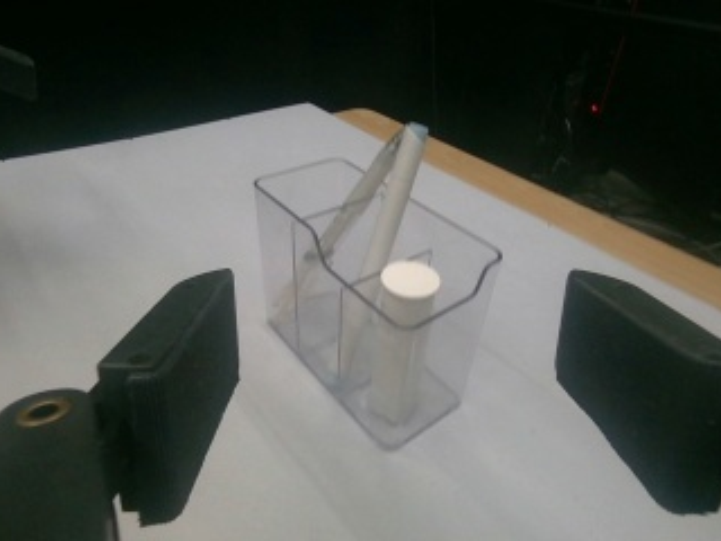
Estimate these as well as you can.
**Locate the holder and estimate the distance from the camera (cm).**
<375, 309>, 20.9 cm

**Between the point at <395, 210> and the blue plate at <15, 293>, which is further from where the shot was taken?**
Not in frame

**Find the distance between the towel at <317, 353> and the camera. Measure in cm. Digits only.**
Towel not found

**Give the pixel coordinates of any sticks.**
<390, 210>

